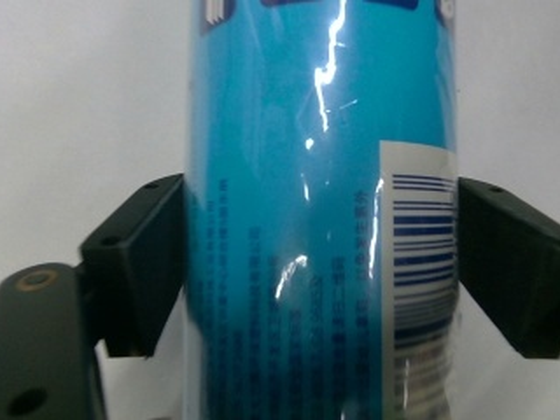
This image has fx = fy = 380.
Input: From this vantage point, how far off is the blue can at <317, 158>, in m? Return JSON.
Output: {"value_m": 0.066}
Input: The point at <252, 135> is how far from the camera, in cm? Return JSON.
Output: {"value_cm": 6.9}
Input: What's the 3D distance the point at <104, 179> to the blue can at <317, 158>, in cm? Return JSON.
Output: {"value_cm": 7.8}
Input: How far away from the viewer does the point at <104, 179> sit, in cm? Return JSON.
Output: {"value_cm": 11.6}
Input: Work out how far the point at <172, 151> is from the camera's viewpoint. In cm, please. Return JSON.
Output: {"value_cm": 11.7}
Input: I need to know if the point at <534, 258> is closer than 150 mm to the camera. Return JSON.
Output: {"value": true}
